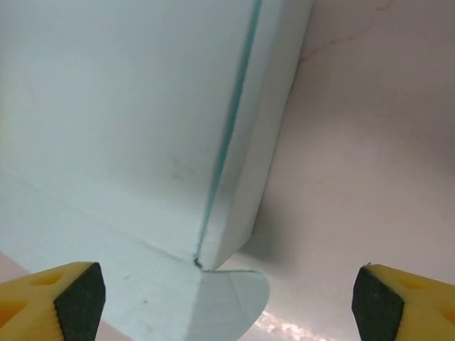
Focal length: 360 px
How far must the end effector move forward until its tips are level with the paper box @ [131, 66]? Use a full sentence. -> The remaining forward travel before the fingers are even with the paper box @ [131, 66] is 2.3 in.
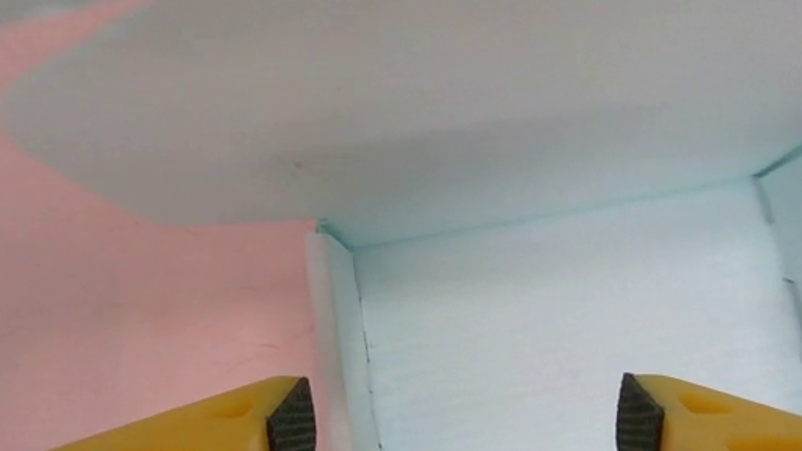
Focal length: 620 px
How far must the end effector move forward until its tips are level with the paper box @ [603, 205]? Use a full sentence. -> The remaining forward travel before the fingers are even with the paper box @ [603, 205] is 4.5 in.
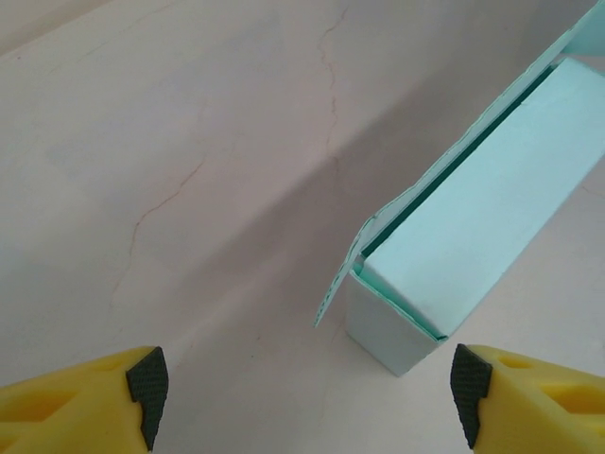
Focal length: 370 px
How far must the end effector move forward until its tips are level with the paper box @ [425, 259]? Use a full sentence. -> The remaining forward travel before the fingers are even with the paper box @ [425, 259] is 1.8 in.
